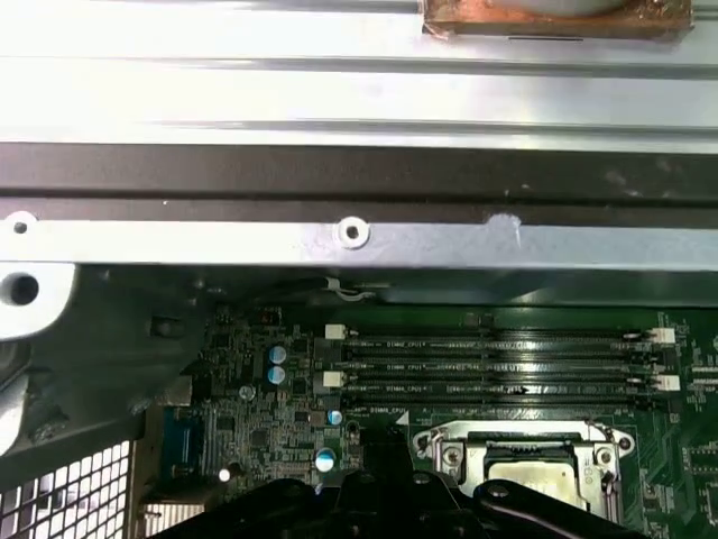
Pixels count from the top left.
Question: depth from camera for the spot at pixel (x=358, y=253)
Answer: Roughly 6.7 cm.

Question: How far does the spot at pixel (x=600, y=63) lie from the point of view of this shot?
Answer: Roughly 26.1 cm.

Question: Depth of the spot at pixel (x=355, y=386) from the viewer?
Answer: Roughly 20.5 cm.

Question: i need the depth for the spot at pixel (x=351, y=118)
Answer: Roughly 25.2 cm.

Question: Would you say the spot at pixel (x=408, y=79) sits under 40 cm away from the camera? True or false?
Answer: True.

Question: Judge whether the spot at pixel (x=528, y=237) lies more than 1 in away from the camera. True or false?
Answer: True.

